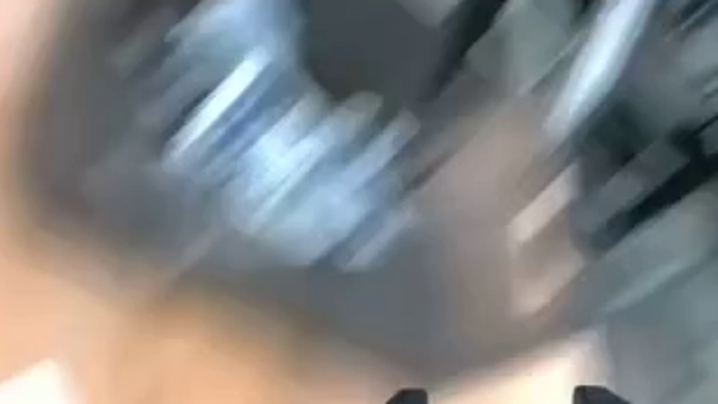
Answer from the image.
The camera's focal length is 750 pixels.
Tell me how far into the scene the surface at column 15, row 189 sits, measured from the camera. It's 231 millimetres away.
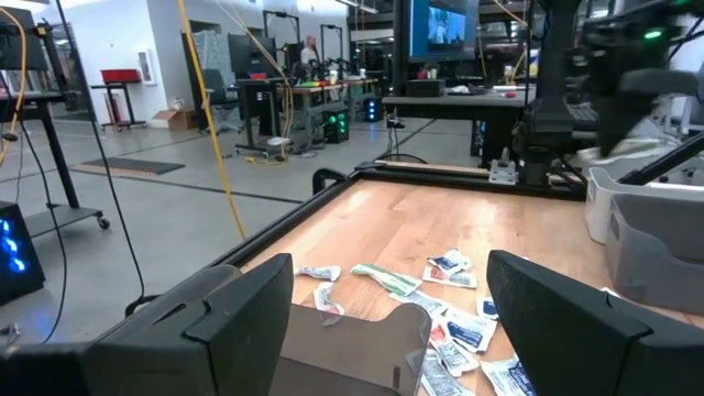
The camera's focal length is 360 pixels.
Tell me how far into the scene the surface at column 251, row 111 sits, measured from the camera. It's 4423 millimetres away.
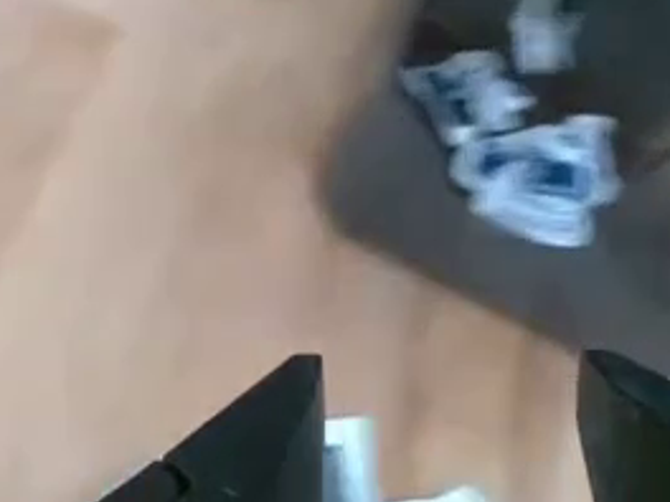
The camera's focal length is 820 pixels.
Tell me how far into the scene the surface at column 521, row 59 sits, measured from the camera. It's 376 millimetres away.
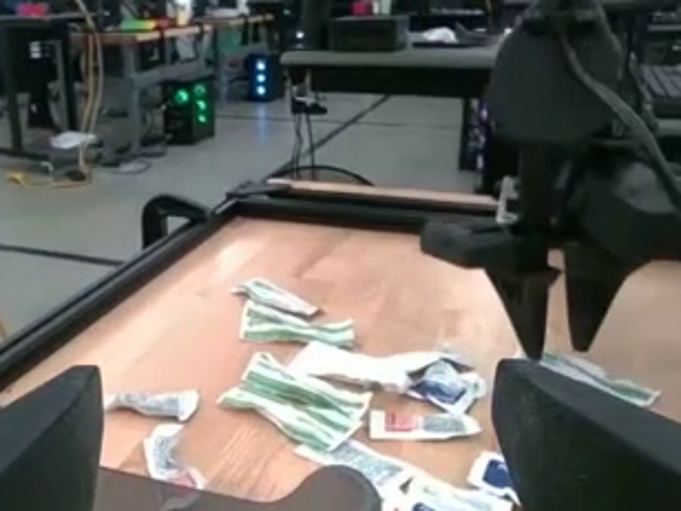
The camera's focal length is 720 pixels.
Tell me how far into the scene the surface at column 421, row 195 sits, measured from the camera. It's 838 millimetres away.
